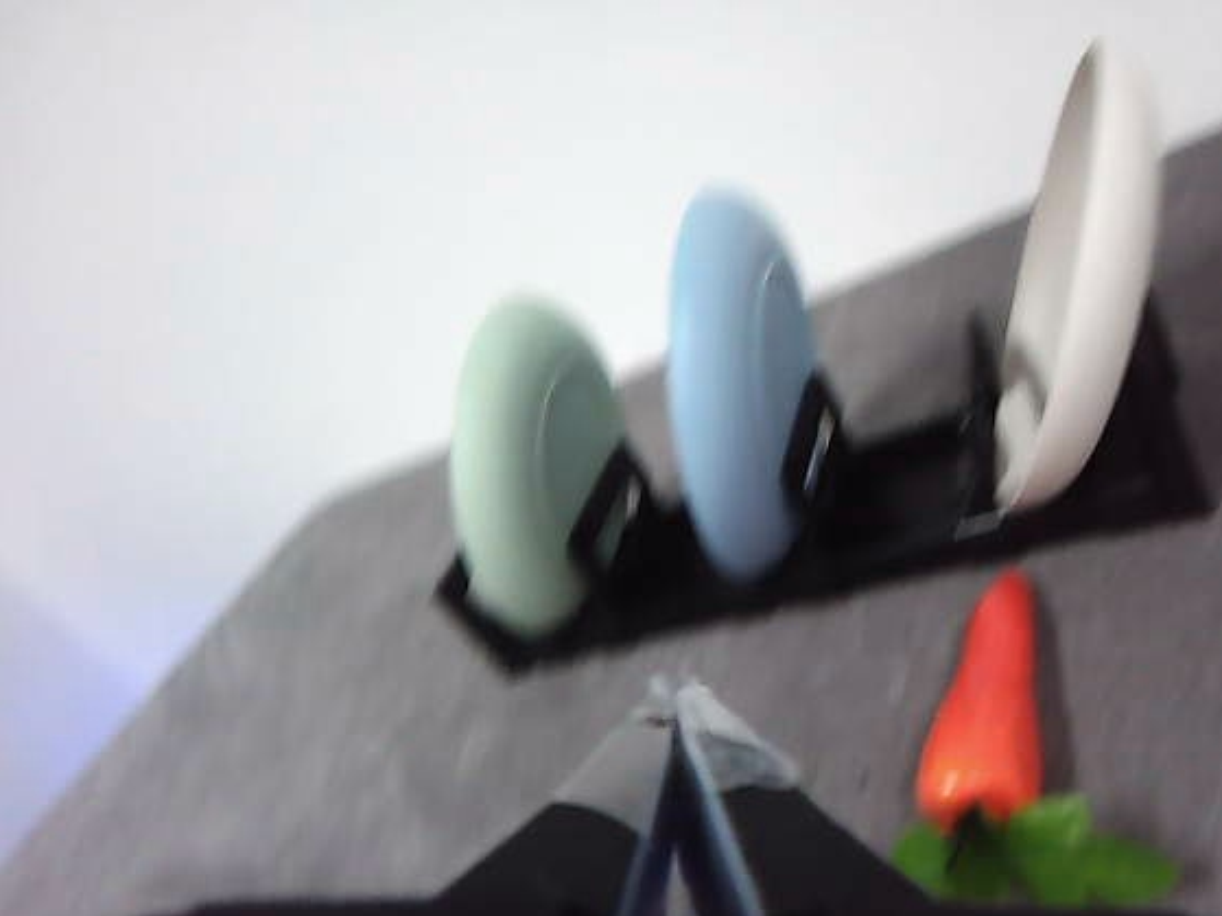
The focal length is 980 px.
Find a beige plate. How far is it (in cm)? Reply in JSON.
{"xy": [1081, 261], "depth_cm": 34.7}
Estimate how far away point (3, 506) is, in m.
1.196
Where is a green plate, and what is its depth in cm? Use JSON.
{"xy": [527, 453], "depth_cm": 47.5}
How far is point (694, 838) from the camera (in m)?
0.105
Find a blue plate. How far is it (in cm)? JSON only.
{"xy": [744, 370], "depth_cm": 42.8}
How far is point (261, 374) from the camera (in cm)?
102.1
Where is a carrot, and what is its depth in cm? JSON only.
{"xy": [989, 713], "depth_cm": 35.4}
